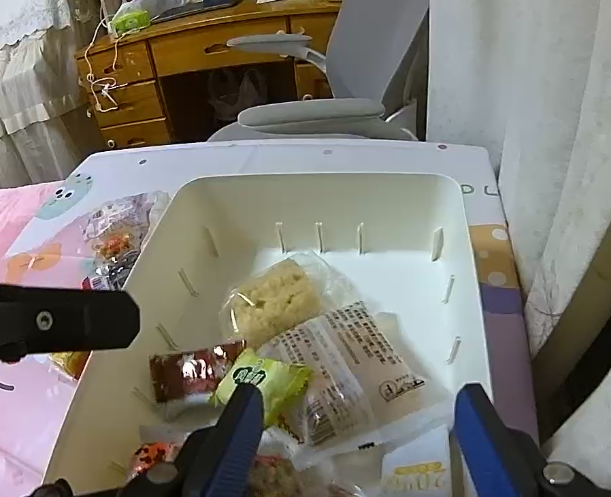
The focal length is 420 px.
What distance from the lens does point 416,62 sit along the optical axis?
26.95 inches

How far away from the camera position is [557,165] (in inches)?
10.27

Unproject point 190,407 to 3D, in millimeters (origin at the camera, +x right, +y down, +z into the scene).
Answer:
(-91, 119, 294)

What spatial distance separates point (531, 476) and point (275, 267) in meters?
0.300

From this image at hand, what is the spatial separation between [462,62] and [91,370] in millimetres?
552

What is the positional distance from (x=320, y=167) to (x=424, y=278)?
9.01 inches

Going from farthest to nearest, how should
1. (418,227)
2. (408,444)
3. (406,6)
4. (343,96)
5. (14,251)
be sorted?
(343,96) → (406,6) → (14,251) → (418,227) → (408,444)

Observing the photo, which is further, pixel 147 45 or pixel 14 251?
pixel 147 45

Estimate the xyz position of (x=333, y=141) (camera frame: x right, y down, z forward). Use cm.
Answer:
(3.7, -15.2, 57.6)

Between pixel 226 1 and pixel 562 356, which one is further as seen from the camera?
pixel 226 1

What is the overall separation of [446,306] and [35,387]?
0.400m

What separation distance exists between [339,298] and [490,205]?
0.729 ft

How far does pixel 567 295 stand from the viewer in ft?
0.759

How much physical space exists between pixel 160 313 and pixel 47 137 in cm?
152.9

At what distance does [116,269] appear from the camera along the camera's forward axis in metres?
0.413

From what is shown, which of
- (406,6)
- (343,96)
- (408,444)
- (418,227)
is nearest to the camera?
(408,444)

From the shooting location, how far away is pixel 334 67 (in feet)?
3.258

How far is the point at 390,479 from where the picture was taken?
8.62 inches

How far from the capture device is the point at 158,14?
142.8 cm

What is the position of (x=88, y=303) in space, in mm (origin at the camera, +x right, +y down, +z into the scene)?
(-67, 15, 115)

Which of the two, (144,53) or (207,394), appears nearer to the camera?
(207,394)

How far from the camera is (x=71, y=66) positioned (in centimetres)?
137.8

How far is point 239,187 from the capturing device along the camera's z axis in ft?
1.233
